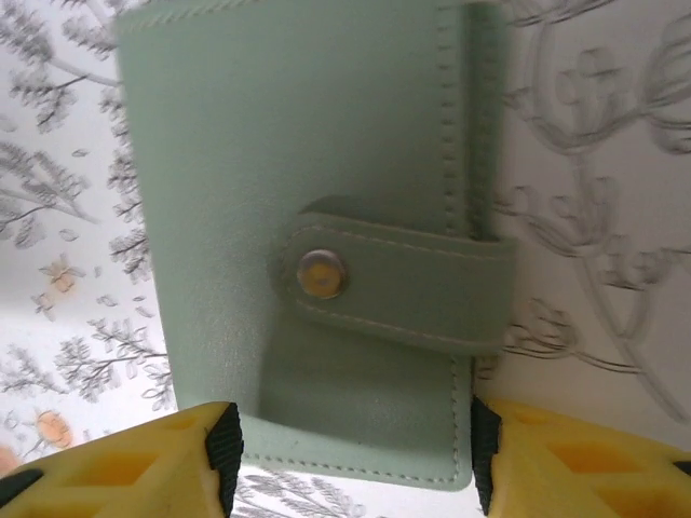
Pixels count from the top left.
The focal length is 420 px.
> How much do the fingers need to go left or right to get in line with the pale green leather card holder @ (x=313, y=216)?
That's 0.8 cm left.
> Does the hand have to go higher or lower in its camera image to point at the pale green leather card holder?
Go up.
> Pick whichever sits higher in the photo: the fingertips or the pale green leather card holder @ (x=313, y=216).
In the photo, the pale green leather card holder @ (x=313, y=216) appears higher than the fingertips.
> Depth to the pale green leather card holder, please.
I'd say 8.1 cm.
